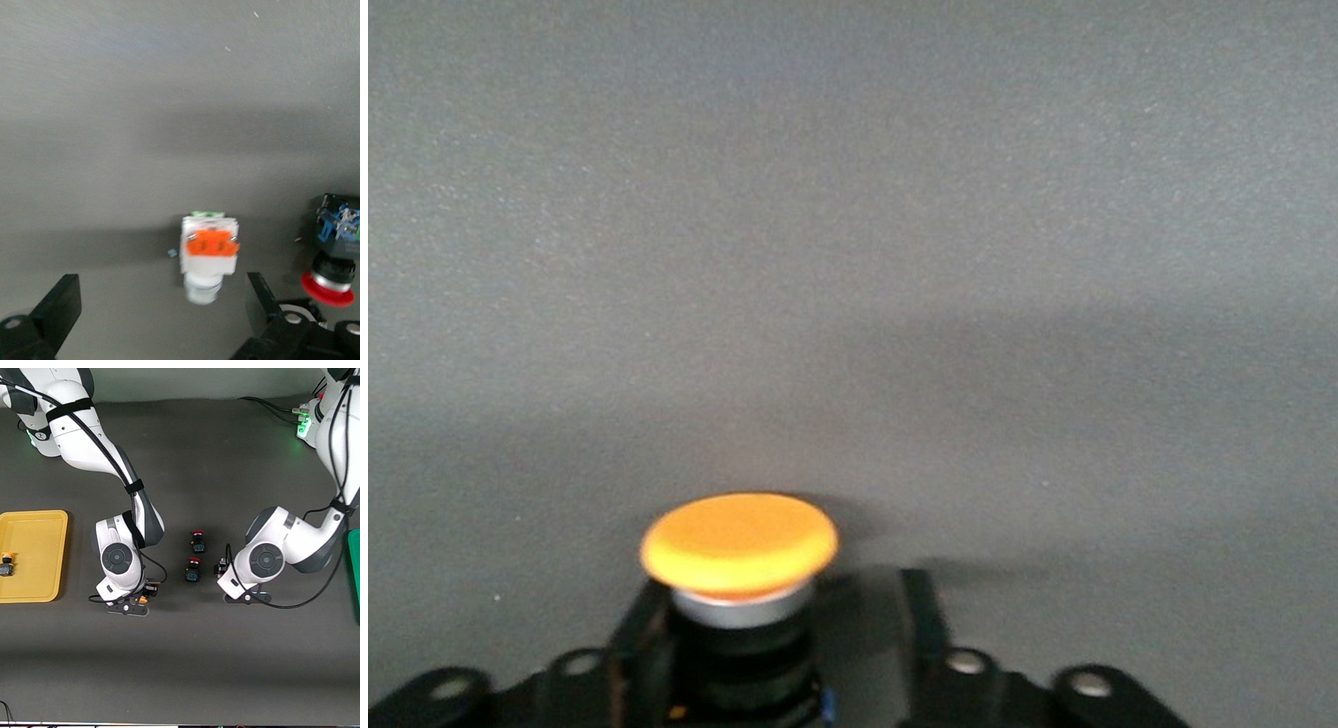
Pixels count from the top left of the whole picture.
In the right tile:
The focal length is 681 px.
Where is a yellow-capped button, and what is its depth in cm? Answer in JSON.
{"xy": [742, 548], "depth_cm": 13.3}
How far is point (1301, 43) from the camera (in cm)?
14.9
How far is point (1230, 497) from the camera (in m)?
0.162
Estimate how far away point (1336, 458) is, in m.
0.162
